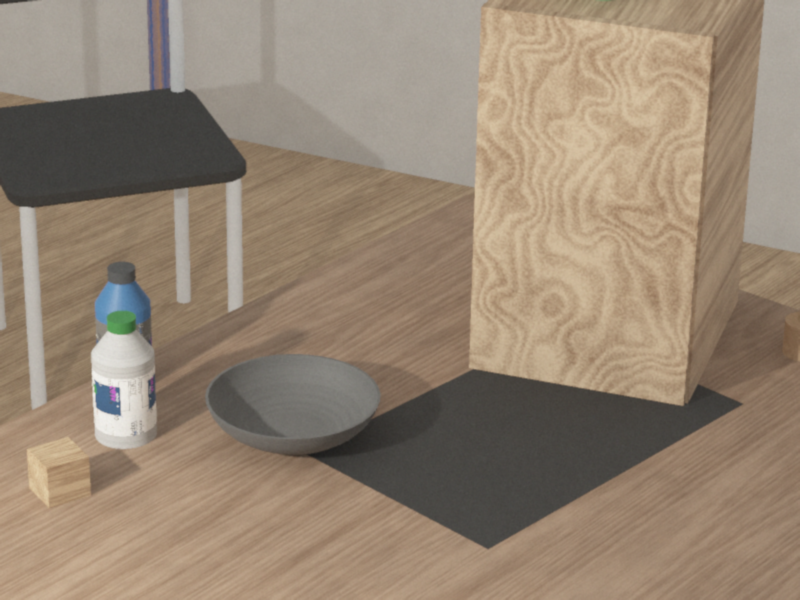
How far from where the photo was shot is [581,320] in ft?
8.404

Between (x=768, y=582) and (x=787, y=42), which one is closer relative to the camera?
(x=768, y=582)

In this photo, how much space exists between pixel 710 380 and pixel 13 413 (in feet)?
6.839

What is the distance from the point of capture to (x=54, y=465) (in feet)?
7.687

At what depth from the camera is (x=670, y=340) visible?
2.536 m

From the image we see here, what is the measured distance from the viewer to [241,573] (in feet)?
7.413

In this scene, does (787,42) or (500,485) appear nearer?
(500,485)

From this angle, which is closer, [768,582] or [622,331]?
[768,582]

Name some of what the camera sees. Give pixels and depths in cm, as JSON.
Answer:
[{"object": "block", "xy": [59, 472], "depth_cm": 234.7}, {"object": "bowl", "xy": [292, 402], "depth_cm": 254.5}]

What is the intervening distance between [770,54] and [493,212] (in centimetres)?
251.0

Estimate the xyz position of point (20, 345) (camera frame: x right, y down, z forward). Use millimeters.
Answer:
(-743, 89, 4648)

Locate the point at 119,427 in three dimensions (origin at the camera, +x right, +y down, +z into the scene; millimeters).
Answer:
(-290, 132, 2453)

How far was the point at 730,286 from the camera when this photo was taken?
2.722 m

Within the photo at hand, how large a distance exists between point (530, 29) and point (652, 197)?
0.712ft

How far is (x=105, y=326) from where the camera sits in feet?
8.325

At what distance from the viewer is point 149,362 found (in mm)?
2439

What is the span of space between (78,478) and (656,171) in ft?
2.198

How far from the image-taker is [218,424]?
244.4 centimetres
